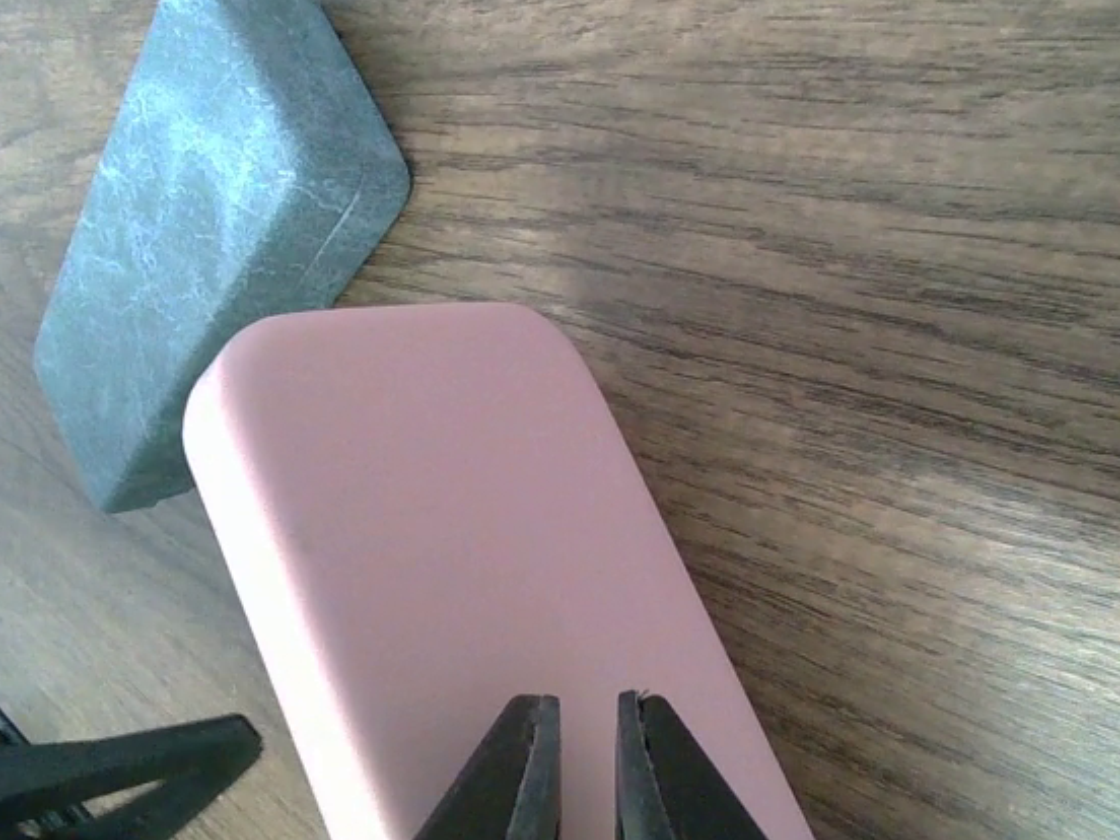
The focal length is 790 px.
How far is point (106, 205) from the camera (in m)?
0.212
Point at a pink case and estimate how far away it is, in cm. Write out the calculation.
Position in the image: (445, 540)
Endpoints: (294, 736), (676, 555)
Size in pixels = sqrt((676 - 294)^2 + (736 - 555)^2) = 423 px
Actual size: about 6.1 cm
Distance = focal length * actual size / size in pixels = 790 * 6.1 / 423 = 11.4 cm
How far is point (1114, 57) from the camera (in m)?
0.104
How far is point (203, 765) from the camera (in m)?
0.197
